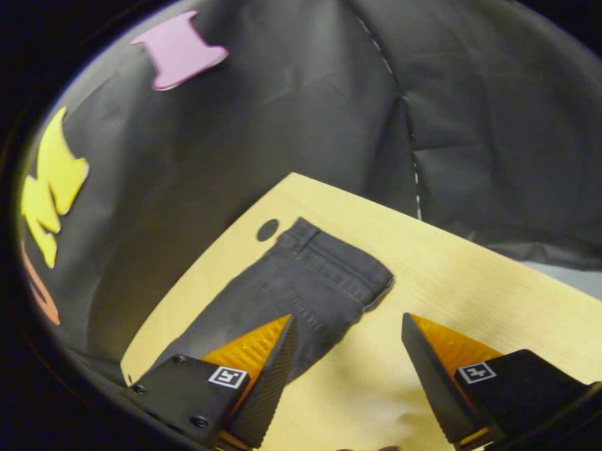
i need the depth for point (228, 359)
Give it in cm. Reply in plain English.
In camera coordinates, point (228, 359) has a depth of 8.5 cm.
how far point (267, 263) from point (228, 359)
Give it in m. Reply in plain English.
As the crow flies, point (267, 263) to point (228, 359) is 0.224 m.
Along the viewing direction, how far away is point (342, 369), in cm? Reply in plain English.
Along the camera's viewing axis, point (342, 369) is 15.7 cm out.
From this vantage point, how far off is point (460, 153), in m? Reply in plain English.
From the lens, point (460, 153) is about 0.505 m away.
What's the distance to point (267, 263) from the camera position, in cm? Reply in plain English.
The camera is separated from point (267, 263) by 30.9 cm.
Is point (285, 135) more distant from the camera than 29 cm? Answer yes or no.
Yes.
